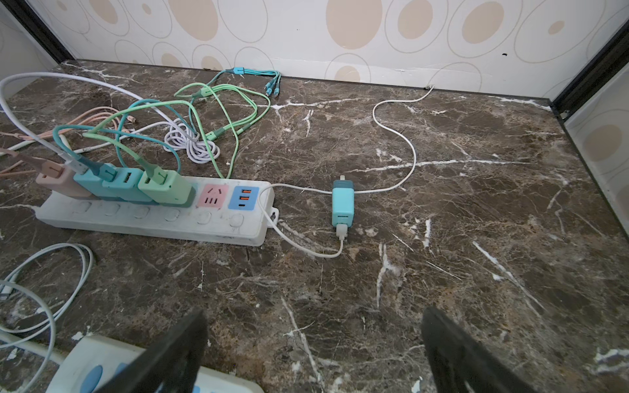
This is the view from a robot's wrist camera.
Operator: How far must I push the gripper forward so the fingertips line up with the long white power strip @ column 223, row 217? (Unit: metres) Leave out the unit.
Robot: 0.169
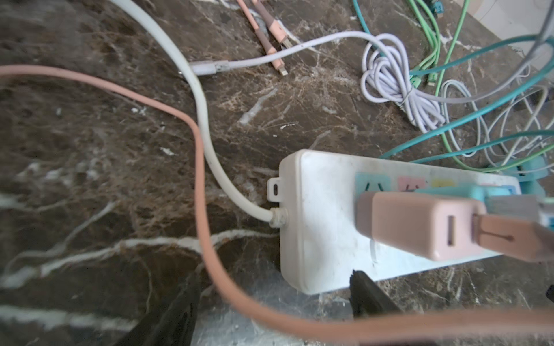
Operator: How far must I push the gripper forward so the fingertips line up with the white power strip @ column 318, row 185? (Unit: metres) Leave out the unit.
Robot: 0.041
